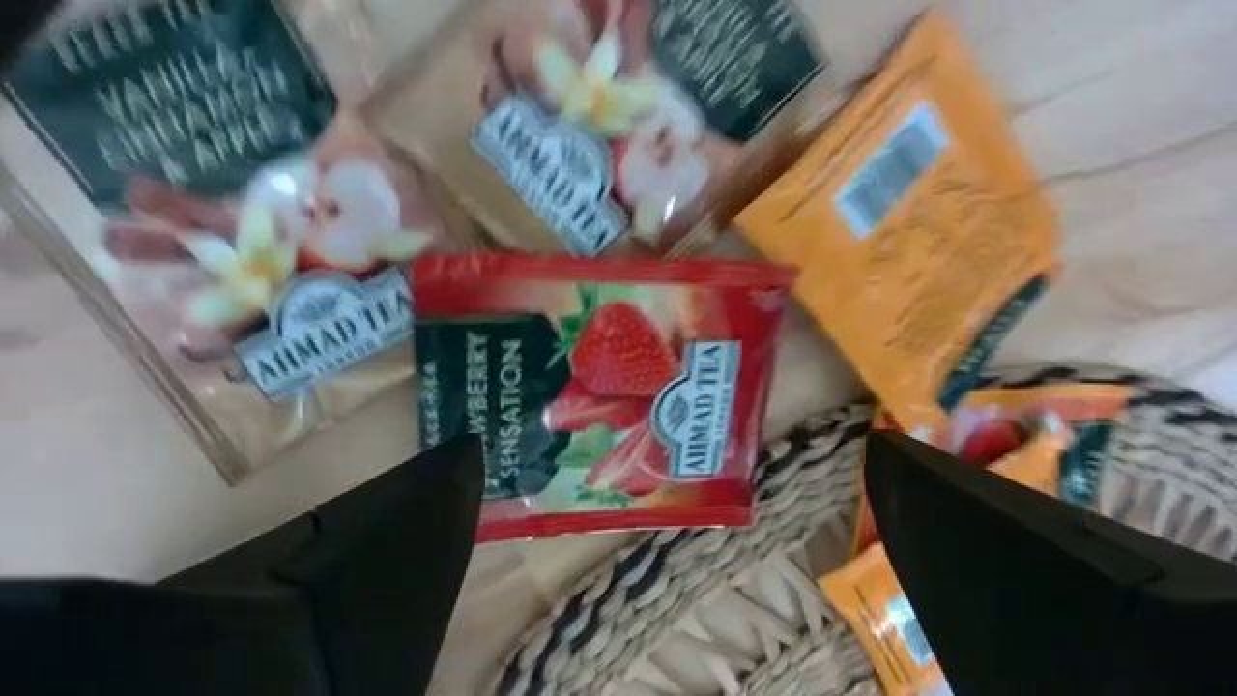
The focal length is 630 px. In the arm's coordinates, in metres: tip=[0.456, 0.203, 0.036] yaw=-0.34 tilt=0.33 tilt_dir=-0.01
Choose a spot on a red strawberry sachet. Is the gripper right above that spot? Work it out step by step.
Red strawberry sachet: at (594, 360)
Where the gripper would land: (632, 415)
Offset right in the image ≈ -0.007 m
Offset up in the image ≈ 0.012 m
Image right, in the arm's axes = (cos(yaw), sin(yaw)) = (cos(-0.34), sin(-0.34)) = (0.943, -0.333)
Image up, in the arm's axes = (-sin(yaw), cos(yaw)) = (0.333, 0.943)
Move = offset right * image right + offset up * image up = -0.007 * (0.943, -0.333) + 0.012 * (0.333, 0.943) = (-0.003, 0.014) m
New position = tip + move = (0.456, 0.203) + (-0.003, 0.014) = (0.453, 0.217) m
Length of the move = sqrt((-0.003)^2 + 0.014^2) = 0.014 m
Lined up (within 0.02 m)? 0.014 < 0.02, so yes
